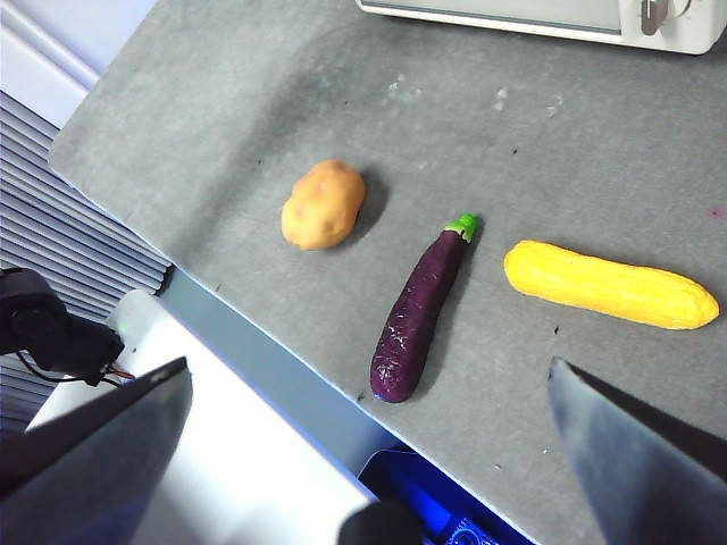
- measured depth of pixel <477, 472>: 0.355 meters
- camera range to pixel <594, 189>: 0.397 meters
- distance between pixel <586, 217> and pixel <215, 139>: 0.466 meters
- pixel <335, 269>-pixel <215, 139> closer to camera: pixel <335, 269>
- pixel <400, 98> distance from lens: 0.533 meters
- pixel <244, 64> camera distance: 0.690 meters
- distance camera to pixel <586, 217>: 0.391 meters
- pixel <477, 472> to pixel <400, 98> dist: 0.368 meters
